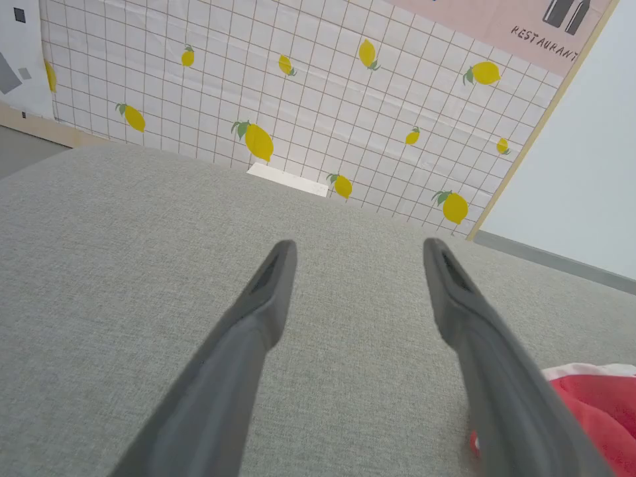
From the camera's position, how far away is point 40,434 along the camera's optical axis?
0.157 meters

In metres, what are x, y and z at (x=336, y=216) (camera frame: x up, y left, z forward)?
(0.026, -0.022, 0.383)

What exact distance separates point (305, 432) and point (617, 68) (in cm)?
117.3

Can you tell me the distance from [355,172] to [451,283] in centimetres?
83.7

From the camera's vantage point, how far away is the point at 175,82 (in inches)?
32.65

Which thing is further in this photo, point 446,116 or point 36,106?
point 36,106

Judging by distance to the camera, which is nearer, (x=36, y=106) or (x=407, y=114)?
(x=407, y=114)

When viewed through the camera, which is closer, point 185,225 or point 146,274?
point 146,274

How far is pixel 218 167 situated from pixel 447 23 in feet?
2.033

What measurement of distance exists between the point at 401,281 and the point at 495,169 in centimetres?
69.7

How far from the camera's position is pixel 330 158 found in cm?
88.5

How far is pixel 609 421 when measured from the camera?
186 mm

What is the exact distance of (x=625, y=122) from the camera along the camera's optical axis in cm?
84.6

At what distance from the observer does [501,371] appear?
0.063 m

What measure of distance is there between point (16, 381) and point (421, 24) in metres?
0.840

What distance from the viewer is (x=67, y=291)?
0.728 ft

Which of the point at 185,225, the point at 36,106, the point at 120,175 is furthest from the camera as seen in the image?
the point at 36,106

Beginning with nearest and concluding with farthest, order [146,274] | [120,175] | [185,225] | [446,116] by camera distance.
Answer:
[146,274], [185,225], [120,175], [446,116]

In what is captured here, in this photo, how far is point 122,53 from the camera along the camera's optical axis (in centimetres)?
80.6

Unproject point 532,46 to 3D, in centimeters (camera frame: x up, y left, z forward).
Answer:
(43.9, -48.6, 66.9)

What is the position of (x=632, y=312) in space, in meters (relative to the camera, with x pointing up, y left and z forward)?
(-0.101, -0.421, 0.390)

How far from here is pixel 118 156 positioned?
1.262 ft

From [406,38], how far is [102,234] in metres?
0.724
